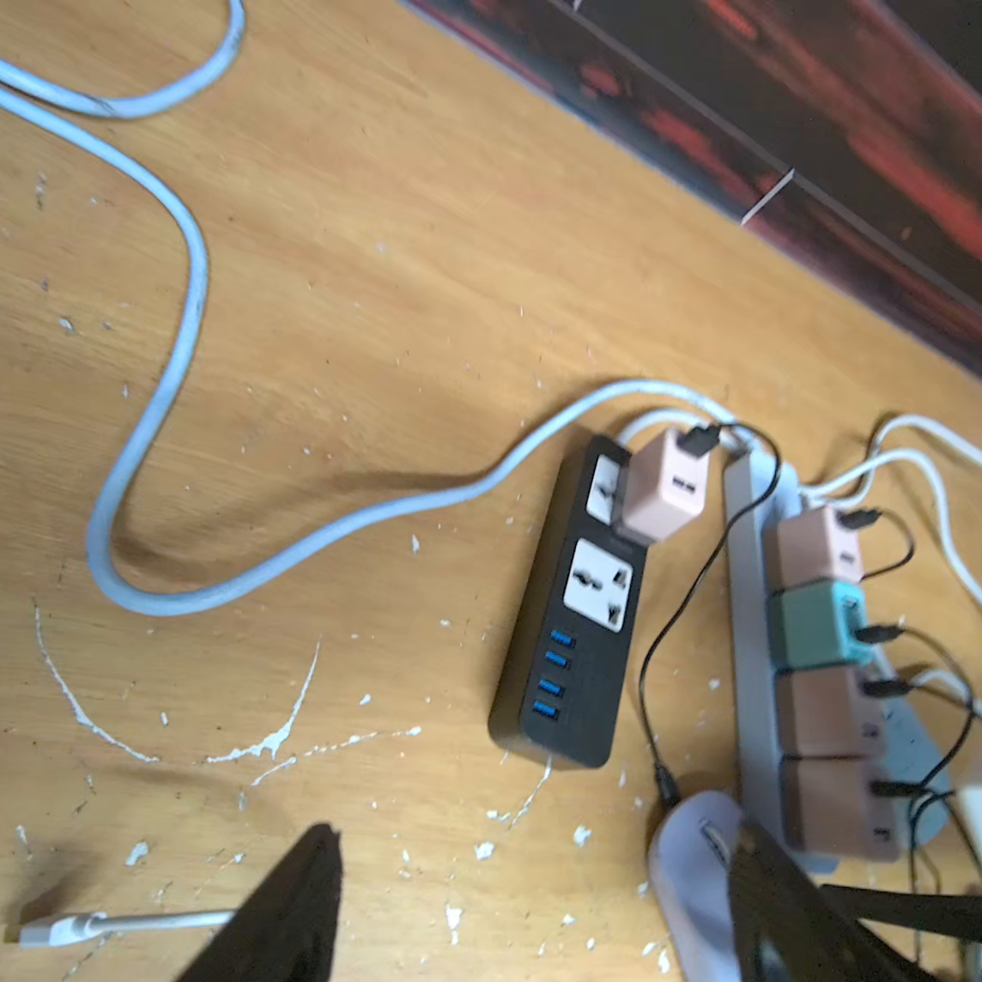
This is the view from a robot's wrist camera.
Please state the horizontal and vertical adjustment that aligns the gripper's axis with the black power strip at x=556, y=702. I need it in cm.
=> 1.5 centimeters right, then 9.2 centimeters down
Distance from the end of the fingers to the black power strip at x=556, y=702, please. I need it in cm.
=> 16.0 centimeters
